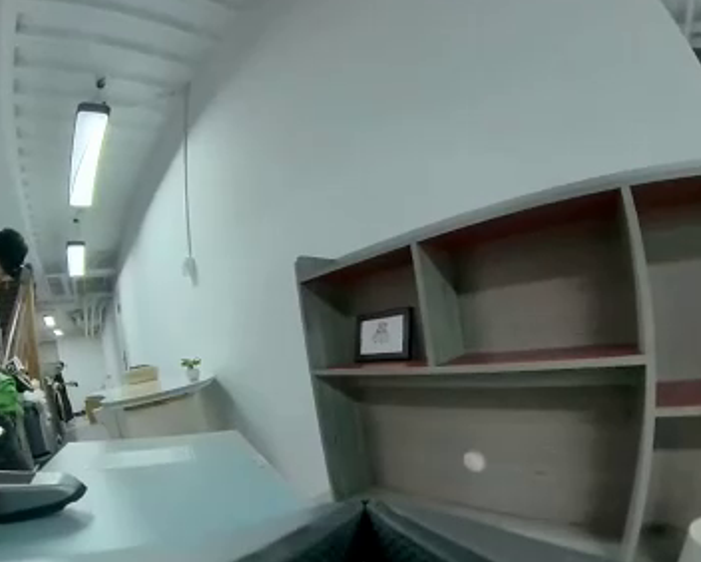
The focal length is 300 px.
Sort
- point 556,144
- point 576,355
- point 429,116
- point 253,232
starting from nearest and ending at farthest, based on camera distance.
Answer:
point 576,355 → point 556,144 → point 429,116 → point 253,232

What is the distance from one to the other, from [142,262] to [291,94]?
2.340 m

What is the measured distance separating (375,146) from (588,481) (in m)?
0.864

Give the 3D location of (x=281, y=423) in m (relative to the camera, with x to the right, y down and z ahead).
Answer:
(-0.263, 0.520, 1.017)

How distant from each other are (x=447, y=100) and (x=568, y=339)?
0.552 m

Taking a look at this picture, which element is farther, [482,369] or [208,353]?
[208,353]

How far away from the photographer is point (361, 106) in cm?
79.7

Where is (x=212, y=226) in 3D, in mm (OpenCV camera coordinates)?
(-666, -282, 1426)

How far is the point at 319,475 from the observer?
0.874 m

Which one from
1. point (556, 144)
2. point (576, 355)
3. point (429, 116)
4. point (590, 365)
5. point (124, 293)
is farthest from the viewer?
point (124, 293)

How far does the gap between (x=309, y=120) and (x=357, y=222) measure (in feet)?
1.367

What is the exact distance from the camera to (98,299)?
13.596 ft

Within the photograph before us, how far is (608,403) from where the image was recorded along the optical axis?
1.222ft

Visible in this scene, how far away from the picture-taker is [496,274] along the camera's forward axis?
0.530m

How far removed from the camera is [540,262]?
47.9cm

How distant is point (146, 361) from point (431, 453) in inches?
118.09

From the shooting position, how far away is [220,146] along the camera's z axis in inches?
55.29

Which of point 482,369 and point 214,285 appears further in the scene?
point 214,285

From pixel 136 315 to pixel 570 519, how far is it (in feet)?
11.921

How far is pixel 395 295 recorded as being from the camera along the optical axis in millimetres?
682

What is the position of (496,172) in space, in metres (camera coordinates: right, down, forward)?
(0.277, -0.219, 0.552)

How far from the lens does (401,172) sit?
2.305 ft

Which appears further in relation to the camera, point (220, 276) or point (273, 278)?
point (220, 276)
